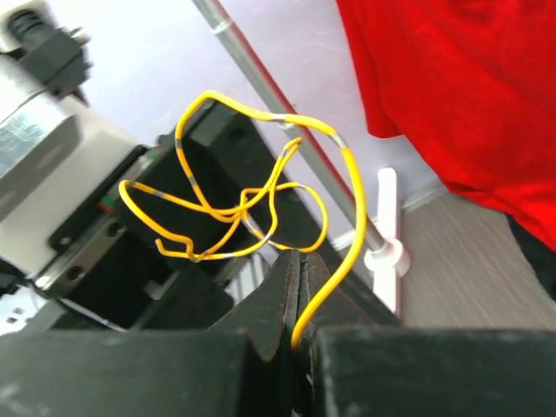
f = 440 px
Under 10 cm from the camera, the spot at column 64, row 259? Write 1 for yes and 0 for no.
0
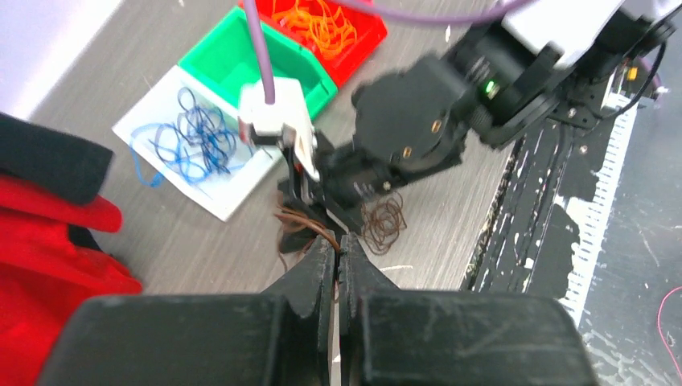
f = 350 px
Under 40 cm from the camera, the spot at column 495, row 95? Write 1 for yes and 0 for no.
1
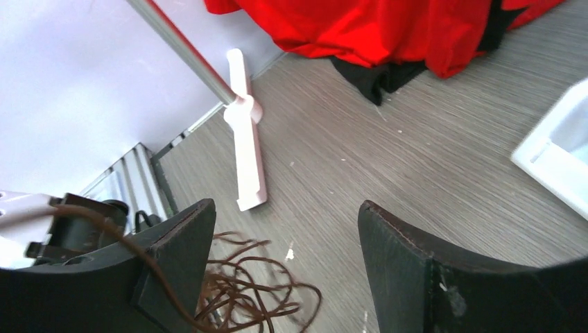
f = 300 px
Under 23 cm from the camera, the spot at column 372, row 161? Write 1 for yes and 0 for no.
0
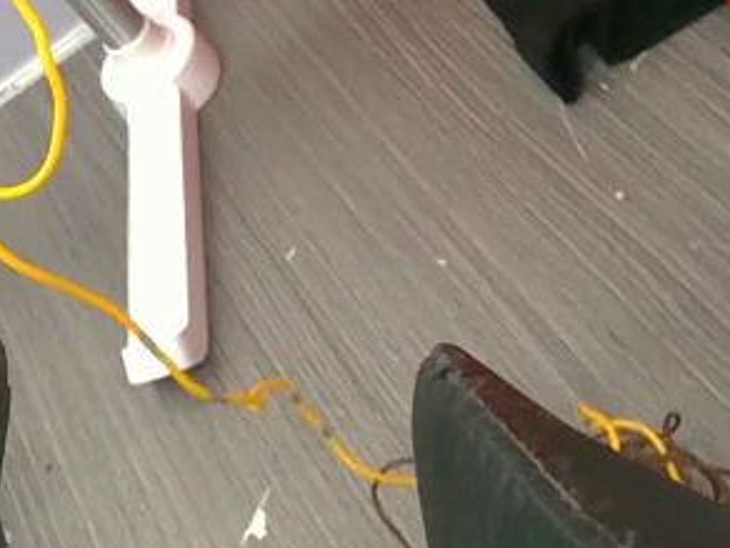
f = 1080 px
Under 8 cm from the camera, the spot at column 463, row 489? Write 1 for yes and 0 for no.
0
